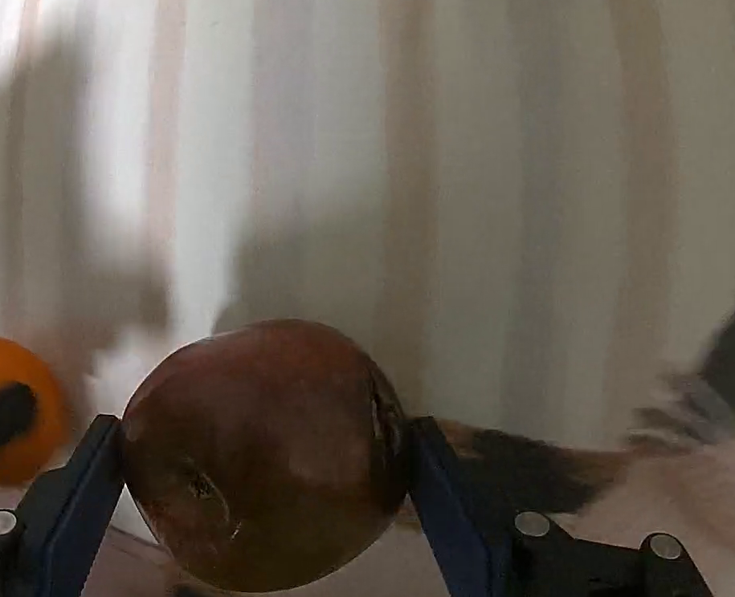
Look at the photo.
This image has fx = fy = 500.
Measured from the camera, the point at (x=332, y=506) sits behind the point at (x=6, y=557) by 0.04 metres.
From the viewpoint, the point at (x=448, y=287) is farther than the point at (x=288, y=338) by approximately 0.02 metres.
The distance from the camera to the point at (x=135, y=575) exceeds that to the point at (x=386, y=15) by 0.05 metres.
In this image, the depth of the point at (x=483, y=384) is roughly 0.13 metres.
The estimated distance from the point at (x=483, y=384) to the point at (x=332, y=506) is 0.06 metres.
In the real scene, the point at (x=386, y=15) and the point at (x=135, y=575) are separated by 0.23 metres, point to point.
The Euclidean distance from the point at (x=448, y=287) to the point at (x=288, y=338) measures 0.05 metres.
